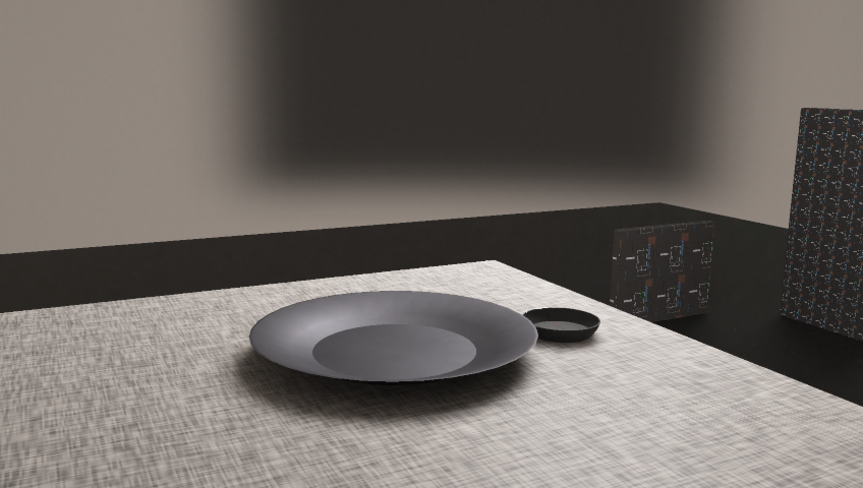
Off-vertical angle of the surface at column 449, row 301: 66°
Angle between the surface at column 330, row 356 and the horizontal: 0°
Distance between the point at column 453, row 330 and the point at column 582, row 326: 0.136 meters
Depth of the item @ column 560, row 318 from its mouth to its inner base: 0.013 meters
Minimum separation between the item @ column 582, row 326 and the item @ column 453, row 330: 0.011 meters
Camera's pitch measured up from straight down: 78°
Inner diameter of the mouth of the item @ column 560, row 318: 0.076 meters
